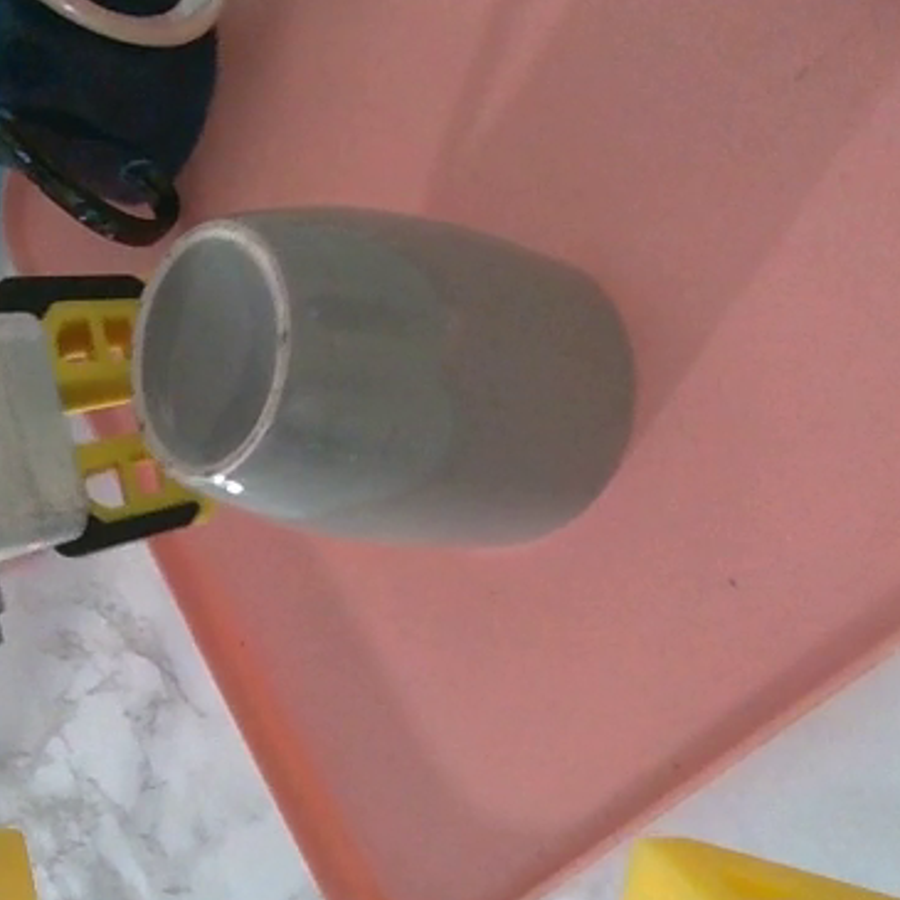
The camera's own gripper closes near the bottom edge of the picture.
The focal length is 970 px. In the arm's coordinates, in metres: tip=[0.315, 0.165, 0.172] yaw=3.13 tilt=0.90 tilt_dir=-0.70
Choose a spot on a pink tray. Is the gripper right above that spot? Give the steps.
Pink tray: at (768, 400)
Going straight down, the gripper lands at: (847, 724)
Offset right in the picture: about -0.012 m
Offset up in the picture: about 0.071 m
Picture right, in the arm's axes = (cos(yaw), sin(yaw)) = (cos(3.13), sin(3.13)) = (-1.000, 0.012)
Picture up, in the arm's axes = (-sin(yaw), cos(yaw)) = (-0.012, -1.000)
Move = offset right * picture right + offset up * picture up = -0.012 * (-1.000, 0.012) + 0.071 * (-0.012, -1.000) = (0.011, -0.071) m
Goal = tip + move = (0.315, 0.165) + (0.011, -0.071) = (0.326, 0.094) m
Length of the move = sqrt(0.011^2 + (-0.071)^2) = 0.072 m
Lined up (within 0.02 m)? 0.072 >= 0.02, so no
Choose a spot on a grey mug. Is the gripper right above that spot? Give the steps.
Grey mug: at (398, 378)
Going straight down, the gripper lands at: (847, 724)
Offset right in the picture: about -0.056 m
Offset up in the picture: about 0.070 m
Picture right, in the arm's axes = (cos(yaw), sin(yaw)) = (cos(3.13), sin(3.13)) = (-1.000, 0.012)
Picture up, in the arm's axes = (-sin(yaw), cos(yaw)) = (-0.012, -1.000)
Move = offset right * picture right + offset up * picture up = -0.056 * (-1.000, 0.012) + 0.070 * (-0.012, -1.000) = (0.055, -0.071) m
Goal = tip + move = (0.315, 0.165) + (0.055, -0.071) = (0.370, 0.094) m
Length of the move = sqrt(0.055^2 + (-0.071)^2) = 0.090 m
Lined up (within 0.02 m)? 0.090 >= 0.02, so no
